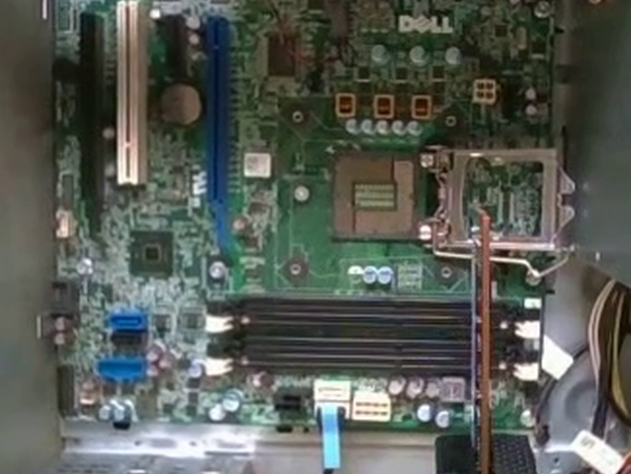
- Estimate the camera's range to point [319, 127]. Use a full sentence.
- From the lens, point [319, 127] is about 37.9 cm away.
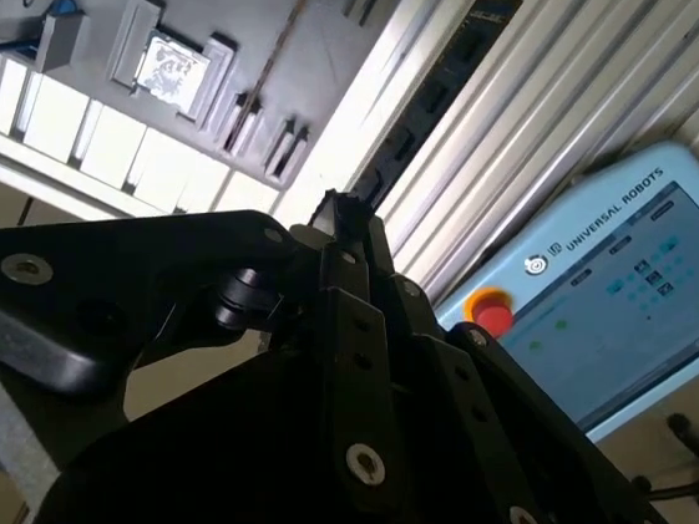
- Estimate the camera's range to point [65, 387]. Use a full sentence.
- From the lens, point [65, 387] is about 6.5 cm away.
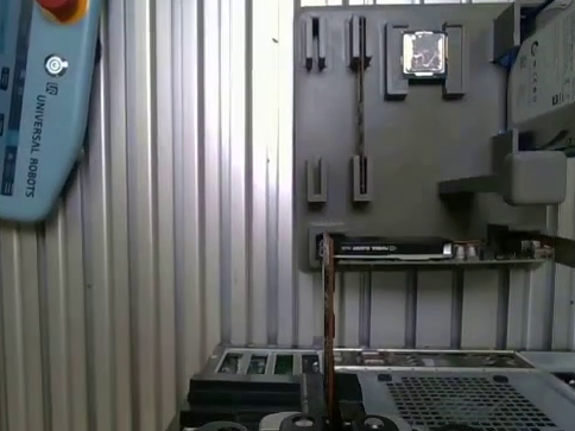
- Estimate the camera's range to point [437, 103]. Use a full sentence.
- From the lens, point [437, 103] is about 38.6 cm away.
